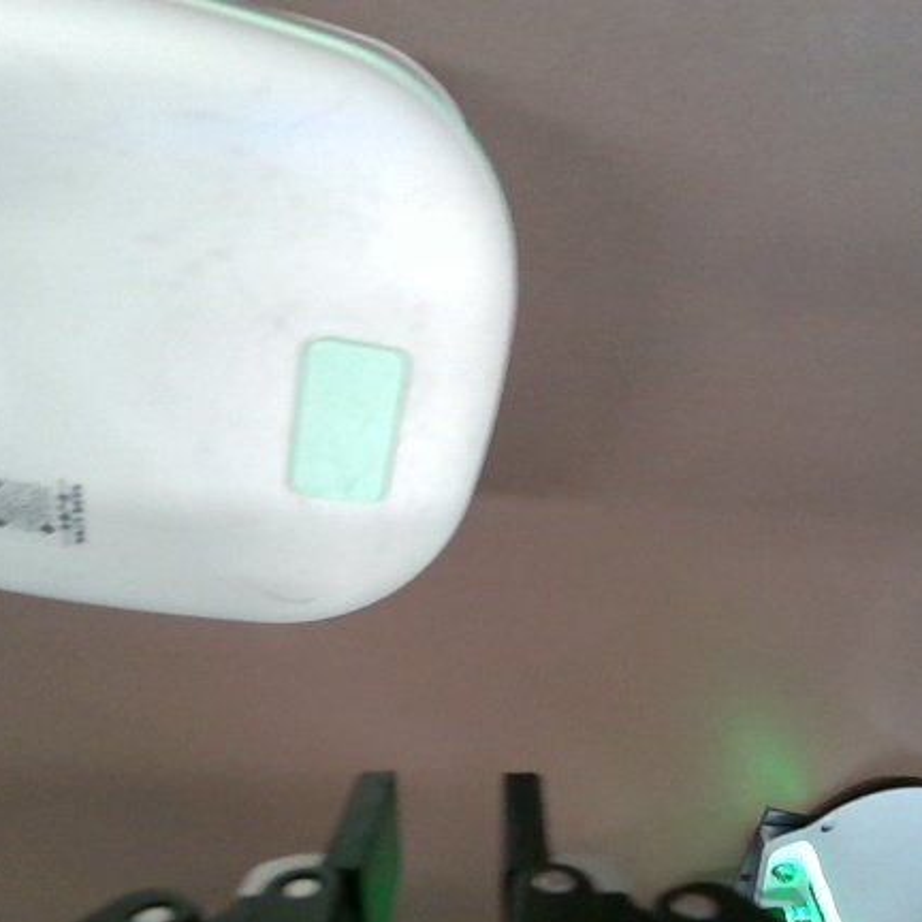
Width across the pale green button, please. -> Width-wise, the pale green button comes in at 2.6 centimetres.
please estimate depth for the pale green button -> The pale green button is at a depth of 20.4 centimetres.
